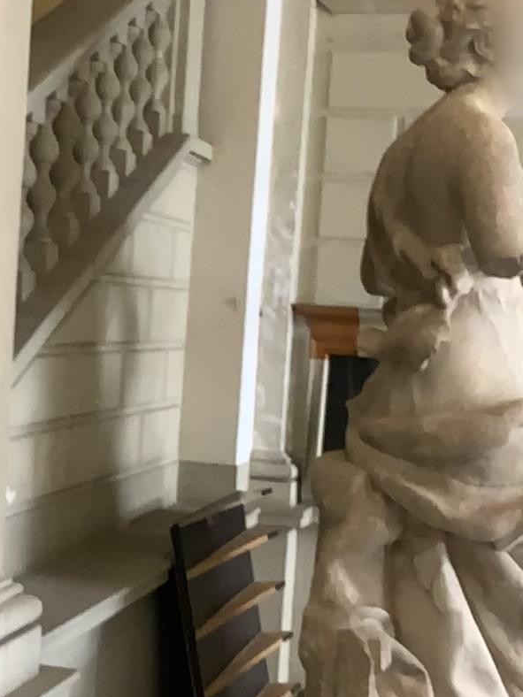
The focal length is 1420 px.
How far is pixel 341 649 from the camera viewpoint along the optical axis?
16.2 feet

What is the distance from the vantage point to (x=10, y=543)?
3.99 meters

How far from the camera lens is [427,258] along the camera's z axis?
503 cm

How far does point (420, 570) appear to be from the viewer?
16.2 feet

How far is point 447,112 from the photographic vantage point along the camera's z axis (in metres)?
5.05
